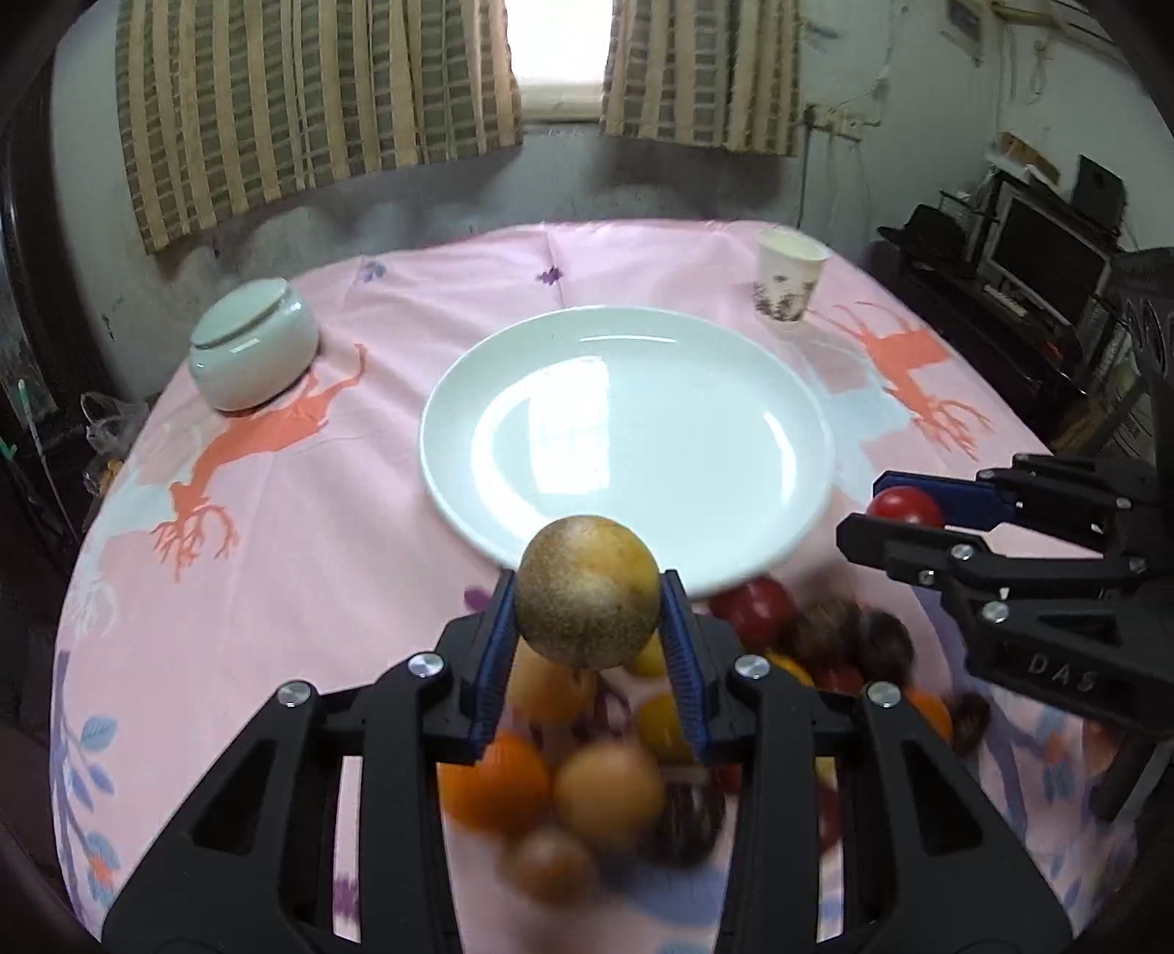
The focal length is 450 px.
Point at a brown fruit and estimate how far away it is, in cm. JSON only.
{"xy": [609, 789], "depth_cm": 13.5}
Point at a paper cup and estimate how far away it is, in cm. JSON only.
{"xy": [792, 260], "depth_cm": 33.6}
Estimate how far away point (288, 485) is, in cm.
26.4
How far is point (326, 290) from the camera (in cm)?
45.1
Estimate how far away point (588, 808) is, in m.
0.13
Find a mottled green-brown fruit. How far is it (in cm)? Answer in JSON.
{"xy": [588, 581], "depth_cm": 10.0}
